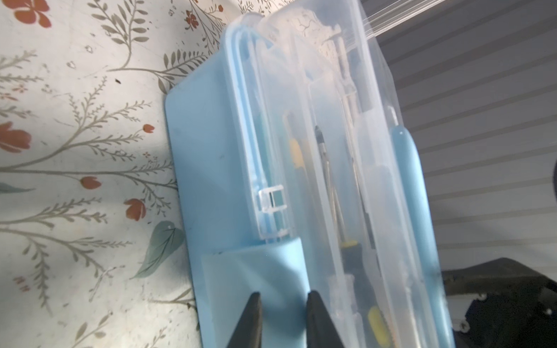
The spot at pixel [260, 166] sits 10.7 cm from the camera.
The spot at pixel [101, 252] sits 11.7 cm from the camera.
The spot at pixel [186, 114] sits 14.1 cm from the camera.
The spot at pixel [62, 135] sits 11.4 cm from the camera.
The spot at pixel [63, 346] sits 10.1 cm from the camera.
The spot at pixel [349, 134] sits 9.8 cm from the camera.
